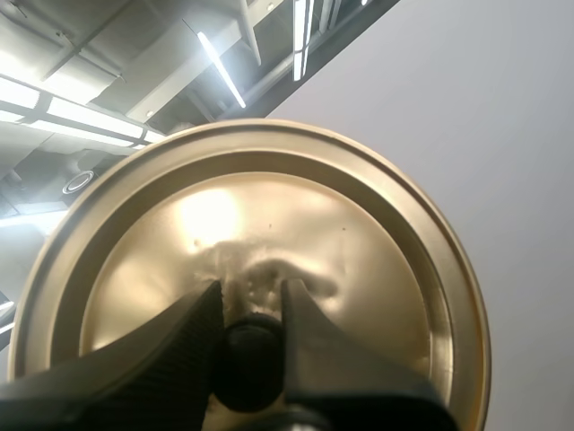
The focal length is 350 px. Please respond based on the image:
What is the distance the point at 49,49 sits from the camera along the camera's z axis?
1797 millimetres

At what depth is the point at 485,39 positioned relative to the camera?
452 millimetres

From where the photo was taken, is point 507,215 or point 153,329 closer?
point 153,329

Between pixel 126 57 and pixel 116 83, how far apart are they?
0.413 meters

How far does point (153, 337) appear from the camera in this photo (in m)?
0.083

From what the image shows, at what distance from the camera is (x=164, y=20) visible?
89.07 inches

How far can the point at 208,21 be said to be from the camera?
3.349 metres

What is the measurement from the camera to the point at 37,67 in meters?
1.829

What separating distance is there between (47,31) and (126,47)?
56.2 centimetres

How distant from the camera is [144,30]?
2209mm

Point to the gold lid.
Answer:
(296, 233)

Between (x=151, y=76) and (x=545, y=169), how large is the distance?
10.150 ft

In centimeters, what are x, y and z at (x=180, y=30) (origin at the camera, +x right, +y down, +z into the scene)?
(-87.7, -142.9, 269.3)

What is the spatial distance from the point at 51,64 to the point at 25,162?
124.4 centimetres

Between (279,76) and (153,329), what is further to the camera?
(279,76)

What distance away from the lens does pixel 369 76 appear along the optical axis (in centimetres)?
45.8

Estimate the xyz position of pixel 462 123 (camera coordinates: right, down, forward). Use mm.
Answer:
(226, -122, 463)

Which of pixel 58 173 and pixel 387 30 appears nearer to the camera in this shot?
pixel 387 30
